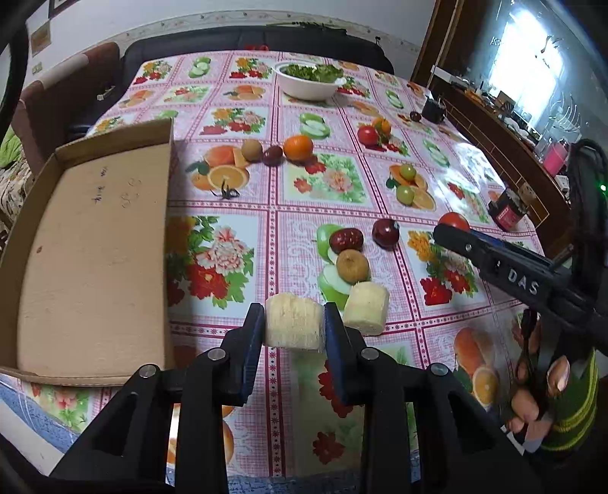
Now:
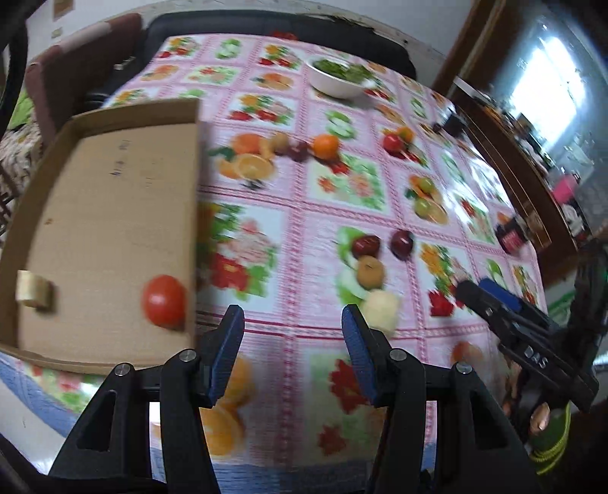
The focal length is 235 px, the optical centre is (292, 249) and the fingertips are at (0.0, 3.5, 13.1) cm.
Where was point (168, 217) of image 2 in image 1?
[147, 235]
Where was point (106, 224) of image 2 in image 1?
[88, 247]
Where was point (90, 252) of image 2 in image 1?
[75, 275]
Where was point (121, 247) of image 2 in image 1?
[103, 269]
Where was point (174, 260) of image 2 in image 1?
[152, 275]
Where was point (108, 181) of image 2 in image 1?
[90, 206]
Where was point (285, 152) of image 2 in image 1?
[258, 159]
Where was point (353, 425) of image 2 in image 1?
[349, 429]
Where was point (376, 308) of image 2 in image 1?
[360, 303]
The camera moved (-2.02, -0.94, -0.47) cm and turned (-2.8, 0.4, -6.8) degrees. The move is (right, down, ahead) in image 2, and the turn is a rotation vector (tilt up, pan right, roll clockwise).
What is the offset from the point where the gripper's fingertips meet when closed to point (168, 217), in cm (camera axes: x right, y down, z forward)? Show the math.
Same point in image 1: (147, 235)
Lens distortion: too large to triangulate
Depth by eye ~ 18.3 cm
Right of the camera ~ -10.8 cm
Down from the camera ~ -2.8 cm
Offset = (right, down, depth) - fingertips = (-10.8, -2.8, 18.3) - (0.0, 3.5, 13.1) = (-10.8, -6.3, 5.2) cm
Would the fingertips close on that exact spot? no
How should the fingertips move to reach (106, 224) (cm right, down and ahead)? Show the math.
Same point in image 1: (88, 247)
Lens distortion: too large to triangulate
Depth by eye ~ 16.2 cm
Right of the camera ~ -16.9 cm
Down from the camera ~ -2.3 cm
Offset = (right, down, depth) - fingertips = (-16.9, -2.3, 16.2) - (0.0, 3.5, 13.1) = (-16.9, -5.8, 3.1) cm
Would the fingertips close on that exact spot? no
